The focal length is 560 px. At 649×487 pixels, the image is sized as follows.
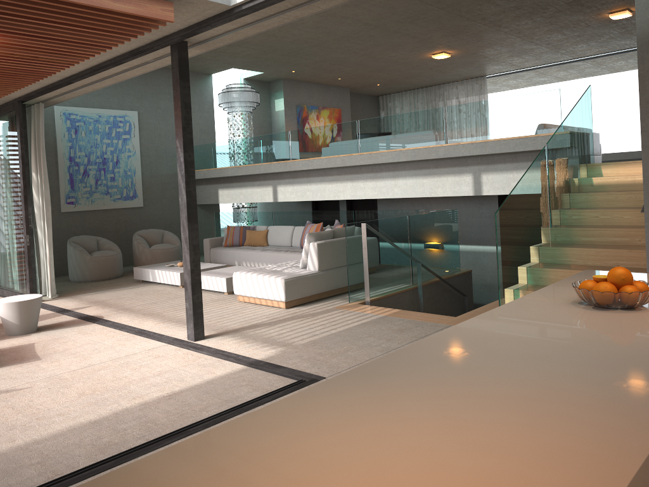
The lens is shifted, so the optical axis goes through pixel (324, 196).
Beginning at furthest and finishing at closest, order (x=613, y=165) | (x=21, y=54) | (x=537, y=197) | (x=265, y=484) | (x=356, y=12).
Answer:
(x=356, y=12)
(x=613, y=165)
(x=537, y=197)
(x=21, y=54)
(x=265, y=484)

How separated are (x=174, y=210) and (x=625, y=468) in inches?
483

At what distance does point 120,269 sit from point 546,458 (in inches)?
396

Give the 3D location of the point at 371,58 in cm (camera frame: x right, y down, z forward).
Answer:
(106, -313, 1274)

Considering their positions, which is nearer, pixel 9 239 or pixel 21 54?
pixel 21 54

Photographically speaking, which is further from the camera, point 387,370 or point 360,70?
point 360,70

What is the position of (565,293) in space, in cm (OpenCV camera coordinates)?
(110, 44, 255)

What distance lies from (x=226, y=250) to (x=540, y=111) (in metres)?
5.88

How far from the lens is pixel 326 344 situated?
16.9ft

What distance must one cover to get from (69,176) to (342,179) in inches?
213

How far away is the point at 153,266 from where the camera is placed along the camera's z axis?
31.6ft

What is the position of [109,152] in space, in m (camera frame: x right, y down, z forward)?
(-4.42, -0.91, 11.55)

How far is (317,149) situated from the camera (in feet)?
33.2

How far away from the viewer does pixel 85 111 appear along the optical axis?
36.7ft

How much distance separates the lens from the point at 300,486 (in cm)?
103

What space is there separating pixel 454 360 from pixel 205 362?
360 centimetres

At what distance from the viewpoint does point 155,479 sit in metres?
1.08

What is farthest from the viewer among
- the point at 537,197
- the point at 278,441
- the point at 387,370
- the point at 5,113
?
the point at 5,113

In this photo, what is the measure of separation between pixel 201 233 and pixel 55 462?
10.1 meters

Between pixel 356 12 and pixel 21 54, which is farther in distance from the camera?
pixel 356 12

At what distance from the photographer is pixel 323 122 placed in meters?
15.5

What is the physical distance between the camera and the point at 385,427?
4.13 feet

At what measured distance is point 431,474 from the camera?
3.42 feet
